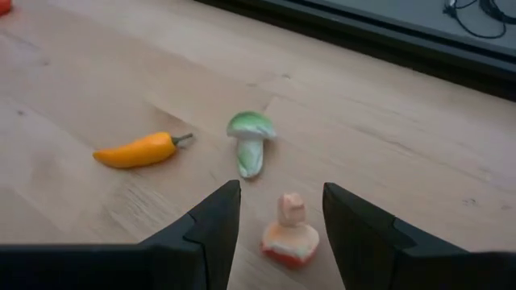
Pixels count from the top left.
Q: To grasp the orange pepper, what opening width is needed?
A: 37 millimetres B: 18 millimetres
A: B
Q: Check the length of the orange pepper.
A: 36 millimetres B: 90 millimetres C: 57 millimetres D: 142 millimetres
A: C
